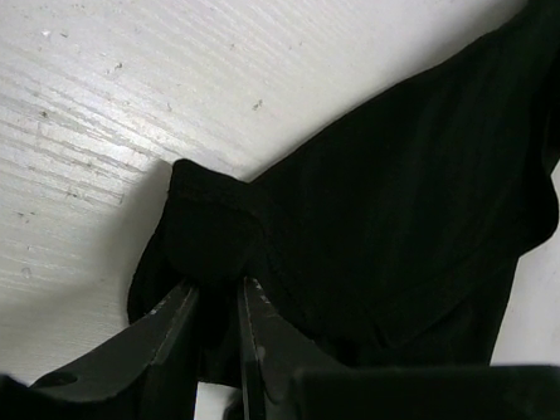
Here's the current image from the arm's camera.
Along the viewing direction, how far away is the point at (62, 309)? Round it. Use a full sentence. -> Judging by eye, the point at (62, 309) is 14cm from the camera.
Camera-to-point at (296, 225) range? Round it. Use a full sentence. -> The picture puts the point at (296, 225) at a depth of 19cm.
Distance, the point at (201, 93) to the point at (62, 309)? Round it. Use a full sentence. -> Going straight from the point at (201, 93) to the point at (62, 309) covers 9cm.
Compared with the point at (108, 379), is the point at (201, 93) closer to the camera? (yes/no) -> No.
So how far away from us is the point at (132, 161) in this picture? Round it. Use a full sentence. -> The point at (132, 161) lies at roughly 16cm from the camera.
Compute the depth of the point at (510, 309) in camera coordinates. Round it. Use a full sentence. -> The distance from the camera to the point at (510, 309) is 34cm.
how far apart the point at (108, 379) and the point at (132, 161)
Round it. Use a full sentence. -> Taking depth into account, the point at (108, 379) and the point at (132, 161) are 10cm apart.
